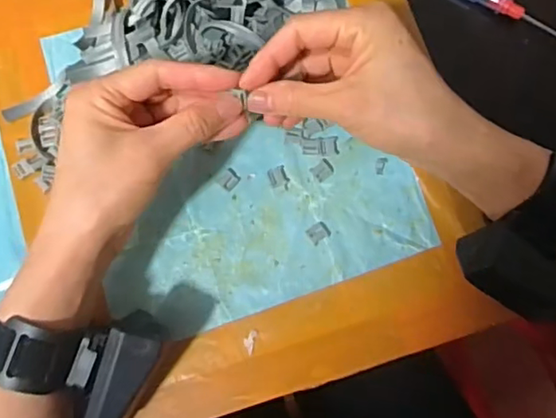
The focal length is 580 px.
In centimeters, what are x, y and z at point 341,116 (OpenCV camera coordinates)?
(3.4, -5.0, 31.3)

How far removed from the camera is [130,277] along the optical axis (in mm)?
387

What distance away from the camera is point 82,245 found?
30.9 cm

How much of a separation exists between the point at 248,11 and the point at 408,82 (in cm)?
15.2

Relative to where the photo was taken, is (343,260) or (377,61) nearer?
(377,61)

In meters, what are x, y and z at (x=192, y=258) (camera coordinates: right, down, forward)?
(-0.056, 0.033, 0.389)

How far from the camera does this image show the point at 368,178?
396 millimetres

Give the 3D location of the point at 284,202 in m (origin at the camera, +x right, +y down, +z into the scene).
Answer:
(0.005, -0.005, 0.394)

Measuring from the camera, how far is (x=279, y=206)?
1.289 ft

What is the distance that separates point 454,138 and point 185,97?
0.526 feet

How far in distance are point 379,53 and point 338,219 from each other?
0.125 meters

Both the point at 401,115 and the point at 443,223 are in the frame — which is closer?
the point at 401,115

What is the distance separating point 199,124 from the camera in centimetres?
31.9

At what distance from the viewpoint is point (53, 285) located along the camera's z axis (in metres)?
0.310

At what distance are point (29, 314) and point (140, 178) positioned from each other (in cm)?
9.2

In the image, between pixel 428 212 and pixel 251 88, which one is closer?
pixel 251 88

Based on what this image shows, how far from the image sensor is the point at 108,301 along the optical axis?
38.2 cm

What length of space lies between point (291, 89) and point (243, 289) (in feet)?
0.446

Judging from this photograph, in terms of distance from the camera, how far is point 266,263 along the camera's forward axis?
0.386 metres

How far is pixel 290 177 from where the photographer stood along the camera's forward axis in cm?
39.8

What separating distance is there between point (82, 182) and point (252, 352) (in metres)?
0.152
